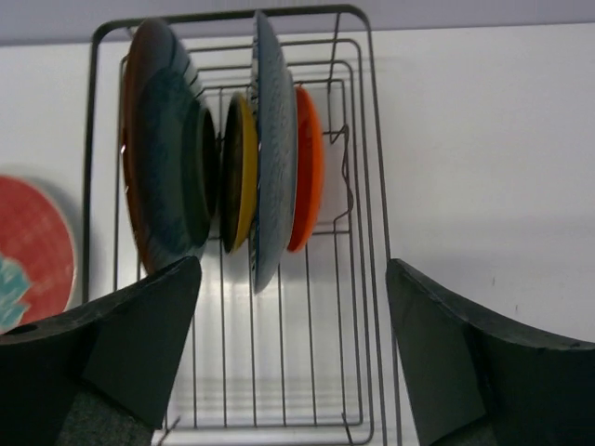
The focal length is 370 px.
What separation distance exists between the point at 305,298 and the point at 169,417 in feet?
0.627

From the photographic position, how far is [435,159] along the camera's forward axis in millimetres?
407

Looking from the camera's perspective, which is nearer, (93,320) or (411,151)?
(93,320)

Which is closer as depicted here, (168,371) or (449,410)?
(449,410)

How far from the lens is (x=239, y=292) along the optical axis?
1.299 feet

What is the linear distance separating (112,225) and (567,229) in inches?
19.84

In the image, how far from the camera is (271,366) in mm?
385

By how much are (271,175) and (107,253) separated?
11.45 inches

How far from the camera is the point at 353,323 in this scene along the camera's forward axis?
38.7cm

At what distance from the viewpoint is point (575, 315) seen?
1.243 feet

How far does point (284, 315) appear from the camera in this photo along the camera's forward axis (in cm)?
39.1

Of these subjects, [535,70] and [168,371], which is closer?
[168,371]

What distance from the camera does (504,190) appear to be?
400 mm

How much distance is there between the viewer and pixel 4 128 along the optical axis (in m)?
0.433

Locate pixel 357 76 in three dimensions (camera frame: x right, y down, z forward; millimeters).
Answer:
(60, -168, 424)

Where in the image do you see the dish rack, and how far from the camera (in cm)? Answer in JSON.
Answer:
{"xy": [373, 186], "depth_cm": 40.6}

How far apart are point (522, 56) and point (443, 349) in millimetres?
458

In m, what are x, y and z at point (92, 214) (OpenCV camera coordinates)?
(-0.244, -0.007, 0.414)
